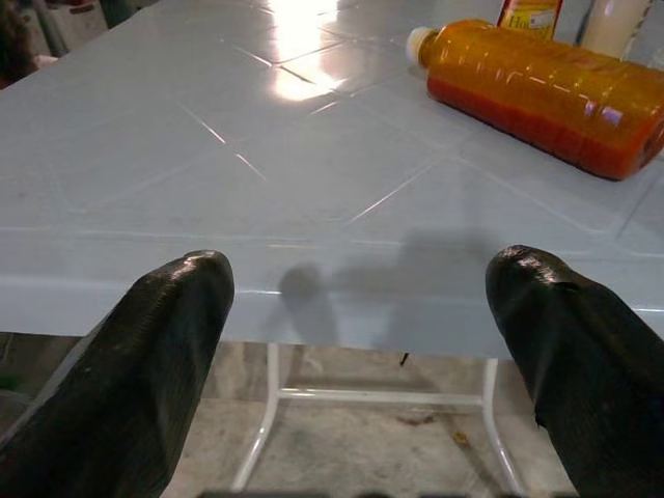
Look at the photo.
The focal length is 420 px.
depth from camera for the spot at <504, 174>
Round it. 10 in
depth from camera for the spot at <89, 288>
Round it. 7 in
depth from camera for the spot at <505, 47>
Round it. 11 in
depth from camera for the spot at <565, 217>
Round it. 9 in
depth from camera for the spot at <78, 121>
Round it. 12 in
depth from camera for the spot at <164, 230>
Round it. 8 in
